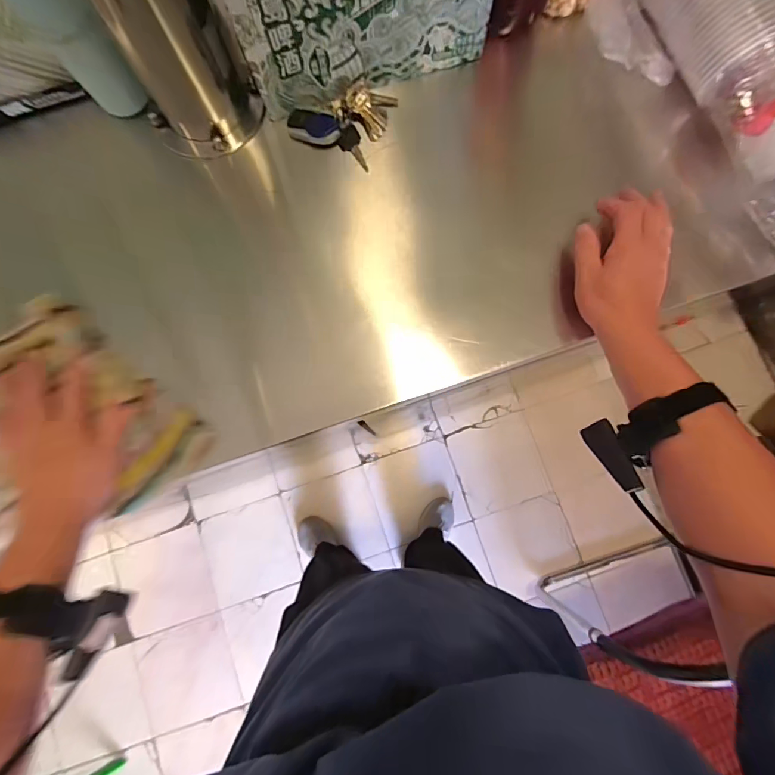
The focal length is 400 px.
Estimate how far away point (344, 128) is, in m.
0.455
